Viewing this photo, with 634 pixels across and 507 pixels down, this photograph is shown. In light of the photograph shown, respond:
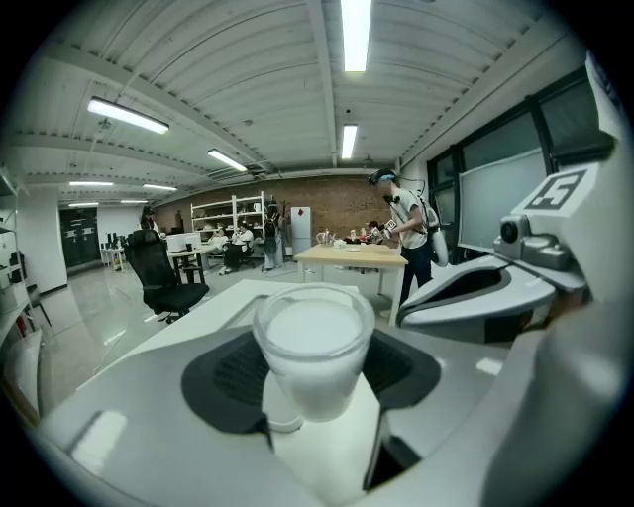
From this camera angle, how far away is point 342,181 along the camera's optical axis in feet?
12.59

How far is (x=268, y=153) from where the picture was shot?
10.005 feet

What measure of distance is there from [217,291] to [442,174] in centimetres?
477.4

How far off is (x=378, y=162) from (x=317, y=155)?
1711 millimetres

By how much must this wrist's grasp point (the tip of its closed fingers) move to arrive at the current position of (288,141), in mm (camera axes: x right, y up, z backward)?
(-562, 2292, -2442)

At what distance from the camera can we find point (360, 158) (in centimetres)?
341.8

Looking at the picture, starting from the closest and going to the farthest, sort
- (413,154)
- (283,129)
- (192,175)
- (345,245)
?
(345,245) → (283,129) → (413,154) → (192,175)

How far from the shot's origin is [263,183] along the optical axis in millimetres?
4088

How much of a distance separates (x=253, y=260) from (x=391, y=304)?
3453 millimetres

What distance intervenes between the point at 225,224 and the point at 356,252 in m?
4.34

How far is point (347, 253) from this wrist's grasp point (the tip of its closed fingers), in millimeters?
1363

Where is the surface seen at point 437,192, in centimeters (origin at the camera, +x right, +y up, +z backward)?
(255.7, 128.3, -253.6)

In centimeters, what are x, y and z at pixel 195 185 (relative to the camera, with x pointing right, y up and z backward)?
(-421.8, 235.7, -412.1)

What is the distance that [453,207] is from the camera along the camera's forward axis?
216.8 cm

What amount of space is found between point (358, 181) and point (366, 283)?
2.83 meters

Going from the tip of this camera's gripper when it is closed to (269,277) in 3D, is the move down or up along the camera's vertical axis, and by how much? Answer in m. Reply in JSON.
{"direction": "down", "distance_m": 0.431}

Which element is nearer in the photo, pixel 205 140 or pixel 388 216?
pixel 205 140

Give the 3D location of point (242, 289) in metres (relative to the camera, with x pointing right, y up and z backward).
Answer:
(-0.331, -0.164, -0.616)

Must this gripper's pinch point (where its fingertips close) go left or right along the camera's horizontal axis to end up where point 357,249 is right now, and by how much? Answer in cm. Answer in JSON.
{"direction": "right", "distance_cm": 45.3}

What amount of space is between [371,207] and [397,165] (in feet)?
4.24

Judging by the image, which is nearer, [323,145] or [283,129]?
[283,129]

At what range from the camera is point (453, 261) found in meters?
2.05

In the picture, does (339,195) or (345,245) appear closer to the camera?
(345,245)

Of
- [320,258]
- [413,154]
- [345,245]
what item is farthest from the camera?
[413,154]

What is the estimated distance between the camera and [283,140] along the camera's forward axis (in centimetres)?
250.5

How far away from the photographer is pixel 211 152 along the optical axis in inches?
78.16

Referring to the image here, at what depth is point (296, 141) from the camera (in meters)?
2.57
